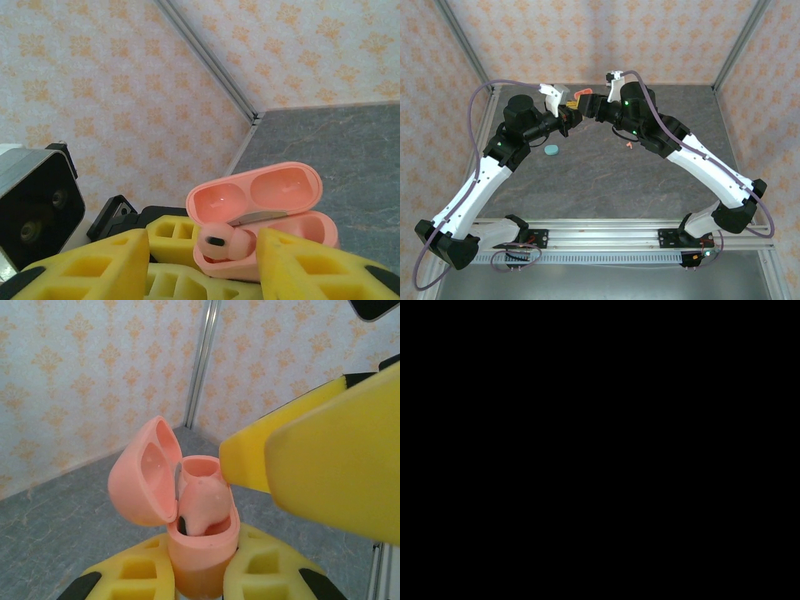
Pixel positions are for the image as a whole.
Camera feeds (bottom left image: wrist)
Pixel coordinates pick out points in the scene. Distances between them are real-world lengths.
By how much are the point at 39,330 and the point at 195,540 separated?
0.545m

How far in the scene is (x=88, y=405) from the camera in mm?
610

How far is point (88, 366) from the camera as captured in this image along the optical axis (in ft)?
1.838

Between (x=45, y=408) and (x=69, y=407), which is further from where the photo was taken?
(x=69, y=407)

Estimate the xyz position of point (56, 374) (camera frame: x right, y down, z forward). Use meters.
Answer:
(-0.297, -0.160, 0.513)

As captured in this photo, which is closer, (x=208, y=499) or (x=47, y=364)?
(x=208, y=499)

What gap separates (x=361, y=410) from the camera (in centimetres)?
3.7

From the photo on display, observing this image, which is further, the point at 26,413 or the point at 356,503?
the point at 26,413

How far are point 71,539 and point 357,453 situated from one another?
56.4cm

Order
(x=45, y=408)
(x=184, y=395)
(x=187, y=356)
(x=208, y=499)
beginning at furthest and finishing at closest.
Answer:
(x=184, y=395), (x=187, y=356), (x=45, y=408), (x=208, y=499)

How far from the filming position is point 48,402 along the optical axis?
0.530m

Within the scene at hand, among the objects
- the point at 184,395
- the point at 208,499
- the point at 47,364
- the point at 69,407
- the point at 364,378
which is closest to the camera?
the point at 208,499

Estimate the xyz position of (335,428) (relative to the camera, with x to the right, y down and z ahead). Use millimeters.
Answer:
(22, -4, 40)

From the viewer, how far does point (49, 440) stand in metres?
0.574

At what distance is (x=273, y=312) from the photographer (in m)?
0.667

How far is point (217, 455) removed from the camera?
835 millimetres

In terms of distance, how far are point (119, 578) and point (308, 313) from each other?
74.0 cm

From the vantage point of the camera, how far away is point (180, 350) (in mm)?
768

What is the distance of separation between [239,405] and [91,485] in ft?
1.710

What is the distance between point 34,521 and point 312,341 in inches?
30.79

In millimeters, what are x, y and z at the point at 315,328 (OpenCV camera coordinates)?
(303, -311, 620)

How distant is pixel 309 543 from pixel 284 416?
622 millimetres

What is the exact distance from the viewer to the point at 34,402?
50.8 centimetres
